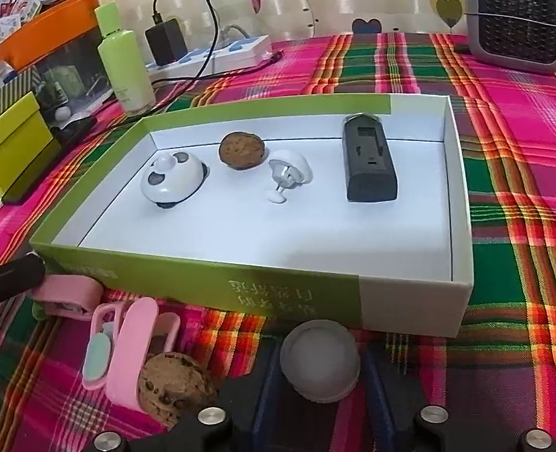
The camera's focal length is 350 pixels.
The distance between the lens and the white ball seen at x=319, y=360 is 4.4 inches.
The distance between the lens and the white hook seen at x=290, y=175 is 7.7 inches.
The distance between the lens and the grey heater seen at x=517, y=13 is 9.8 inches.
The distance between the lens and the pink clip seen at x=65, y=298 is 6.3 inches.
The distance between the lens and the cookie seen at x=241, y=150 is 8.6 inches.
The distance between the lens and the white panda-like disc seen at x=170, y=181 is 8.6 inches.
